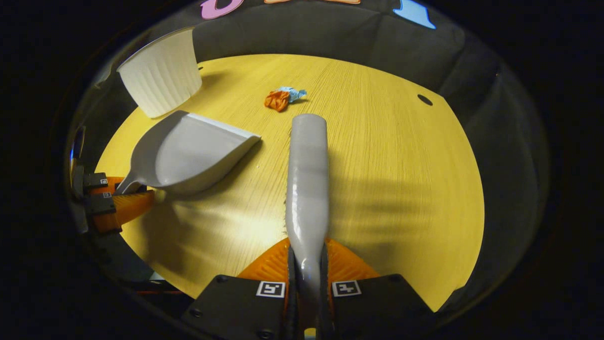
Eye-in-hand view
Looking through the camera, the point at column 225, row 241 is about 0.158 m away.
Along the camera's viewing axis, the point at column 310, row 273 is 0.092 m out.
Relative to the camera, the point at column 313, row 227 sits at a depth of 0.110 m.
